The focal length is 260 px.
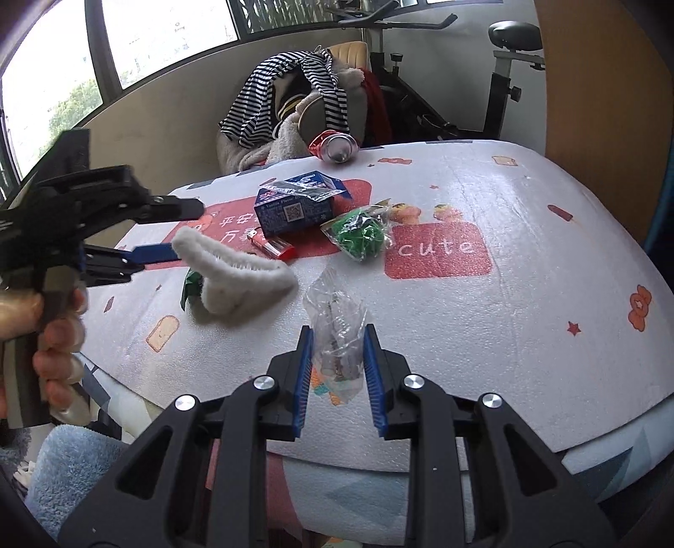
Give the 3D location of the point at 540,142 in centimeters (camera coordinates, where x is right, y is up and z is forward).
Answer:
(81.2, 51.1, 70.2)

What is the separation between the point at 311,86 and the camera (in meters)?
0.65

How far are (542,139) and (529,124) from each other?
7.9 cm

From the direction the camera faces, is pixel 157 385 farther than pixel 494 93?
No

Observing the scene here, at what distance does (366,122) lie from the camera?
813 mm

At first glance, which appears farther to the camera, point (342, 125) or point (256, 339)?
point (342, 125)

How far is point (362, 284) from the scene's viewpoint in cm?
21.2

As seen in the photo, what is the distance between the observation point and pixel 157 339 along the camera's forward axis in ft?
0.72

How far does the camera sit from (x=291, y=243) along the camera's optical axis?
0.926ft

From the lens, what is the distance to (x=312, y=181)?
294 mm

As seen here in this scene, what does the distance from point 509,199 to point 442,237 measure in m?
0.12

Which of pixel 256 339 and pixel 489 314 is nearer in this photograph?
pixel 489 314

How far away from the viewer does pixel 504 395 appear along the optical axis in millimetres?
116

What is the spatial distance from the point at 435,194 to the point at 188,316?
0.32 meters

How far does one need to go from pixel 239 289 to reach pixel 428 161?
0.34 m

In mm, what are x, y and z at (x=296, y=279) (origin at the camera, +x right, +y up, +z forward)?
(-38, -8, 236)

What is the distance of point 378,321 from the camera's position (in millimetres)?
182

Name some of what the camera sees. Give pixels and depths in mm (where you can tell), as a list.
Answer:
- red lighter (272, 247): 273 mm
- clear plastic wrapper (337, 325)
- exercise bike (506, 63)
